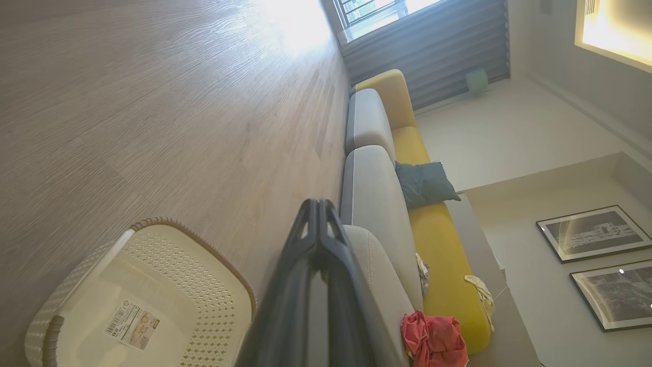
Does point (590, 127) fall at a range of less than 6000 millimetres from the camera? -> yes
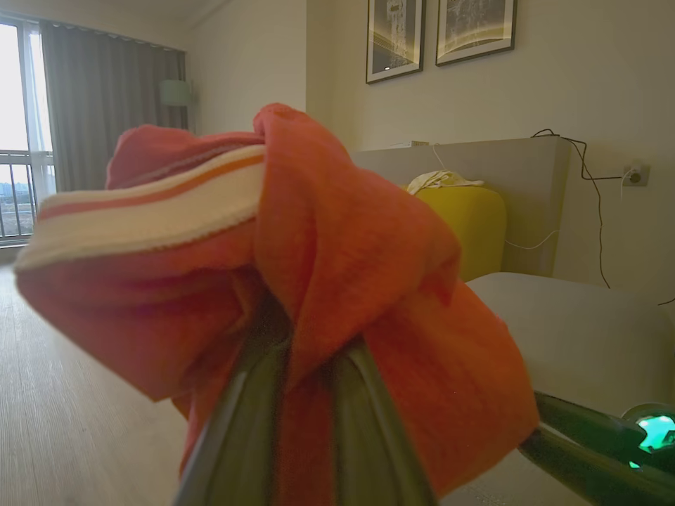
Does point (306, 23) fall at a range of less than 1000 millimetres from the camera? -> no
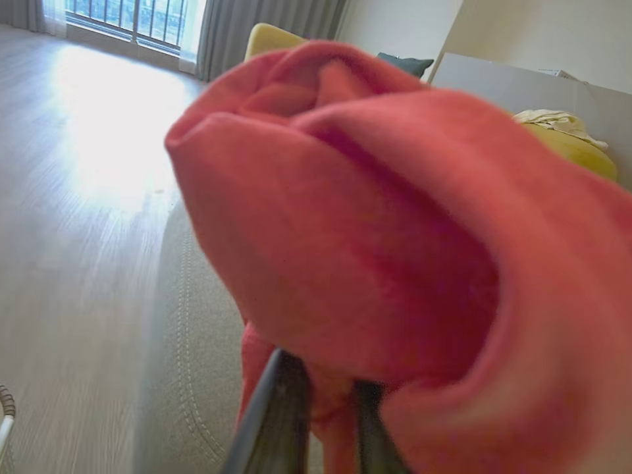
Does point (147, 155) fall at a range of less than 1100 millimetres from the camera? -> no
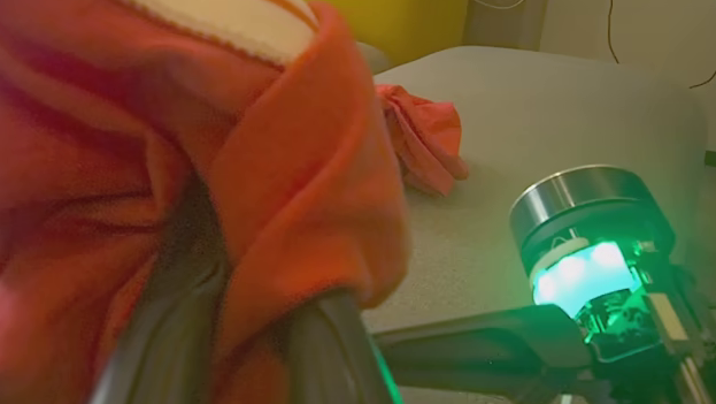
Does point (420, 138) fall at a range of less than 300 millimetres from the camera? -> no
